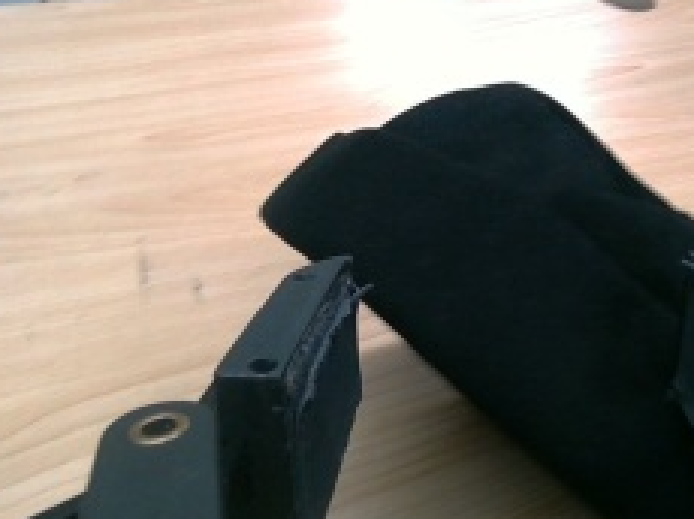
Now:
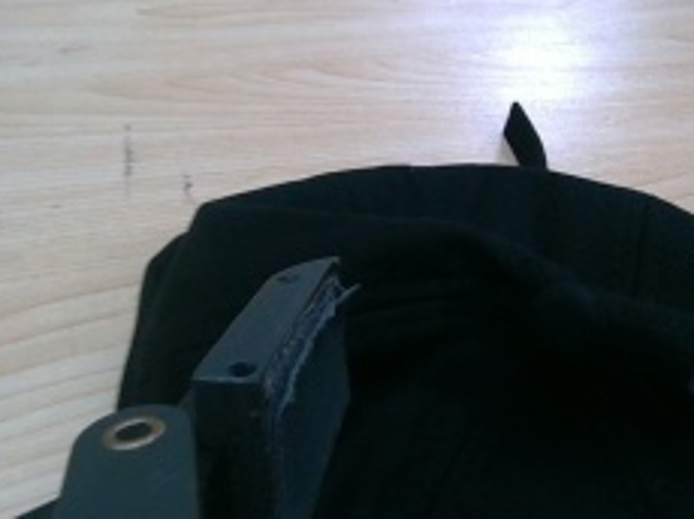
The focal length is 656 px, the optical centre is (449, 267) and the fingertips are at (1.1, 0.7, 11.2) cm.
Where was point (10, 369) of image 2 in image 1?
[52, 463]
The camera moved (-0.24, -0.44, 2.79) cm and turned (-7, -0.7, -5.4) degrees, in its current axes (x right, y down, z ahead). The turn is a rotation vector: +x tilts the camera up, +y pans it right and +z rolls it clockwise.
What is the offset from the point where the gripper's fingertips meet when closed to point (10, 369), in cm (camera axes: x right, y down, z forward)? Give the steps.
In image 1: (52, 463)
Lens distortion: small
Without the rotation = (52, 463) rotated by (7, 0.7, 5.4) degrees = (60, 341)
Shift in x = 60 - 10 = 50 px
Pixels from centre = 60 - 449 = -389 px
Depth = (focal length * move right - pixels from centre * move ahead) / shift = (656 * (-0.24) - (-389) * 2.79) / 50 = (-157.44 - (-1085.31)) / 50 = 927.87 / 50 = 18.6 cm
Right of the camera ≈ -12.6 cm
Down from the camera ≈ 3.0 cm
From the fingertips = (right, down, depth) - fingertips = (-12.6, 3.0, 18.6) - (1.1, 0.7, 11.2) = (-13.7, 2.3, 7.4) cm
Would closing now pinch that exact spot? no
